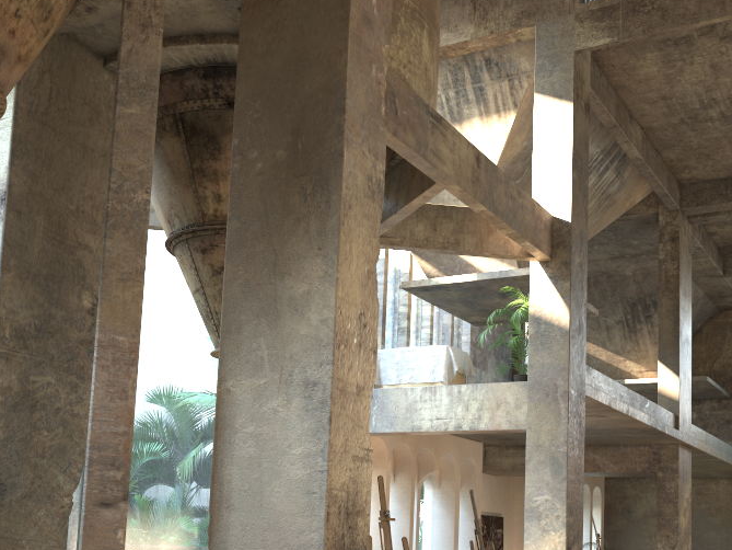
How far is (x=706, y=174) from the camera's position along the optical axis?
20193 mm

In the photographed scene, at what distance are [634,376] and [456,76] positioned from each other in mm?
13840

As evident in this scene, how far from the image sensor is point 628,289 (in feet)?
83.9

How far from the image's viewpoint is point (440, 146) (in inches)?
432

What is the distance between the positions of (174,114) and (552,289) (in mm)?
5973

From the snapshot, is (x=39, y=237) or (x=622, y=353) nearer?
(x=39, y=237)

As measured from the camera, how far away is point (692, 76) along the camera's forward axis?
53.4 ft

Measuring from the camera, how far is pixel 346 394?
7.13 metres

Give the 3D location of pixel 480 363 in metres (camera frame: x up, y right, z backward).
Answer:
(-2.03, 2.66, -22.14)

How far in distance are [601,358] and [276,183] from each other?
21.0 m

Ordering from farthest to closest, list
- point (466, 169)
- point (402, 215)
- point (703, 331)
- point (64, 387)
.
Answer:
point (703, 331)
point (402, 215)
point (466, 169)
point (64, 387)

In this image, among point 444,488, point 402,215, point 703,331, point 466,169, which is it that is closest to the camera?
point 466,169

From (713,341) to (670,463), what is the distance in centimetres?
1024

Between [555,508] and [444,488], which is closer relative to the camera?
[555,508]

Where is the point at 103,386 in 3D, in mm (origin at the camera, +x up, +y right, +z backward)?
(-831, -1966, -7190)

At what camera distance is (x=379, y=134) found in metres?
7.97

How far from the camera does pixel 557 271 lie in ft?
45.1

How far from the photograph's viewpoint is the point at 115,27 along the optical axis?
32.2 ft

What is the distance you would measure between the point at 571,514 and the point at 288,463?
707 centimetres

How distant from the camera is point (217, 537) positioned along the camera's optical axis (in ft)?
23.6

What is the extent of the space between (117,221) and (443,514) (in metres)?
13.5

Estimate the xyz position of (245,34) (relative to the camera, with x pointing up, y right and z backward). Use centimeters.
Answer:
(194, -99, -831)

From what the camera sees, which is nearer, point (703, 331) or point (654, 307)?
point (654, 307)
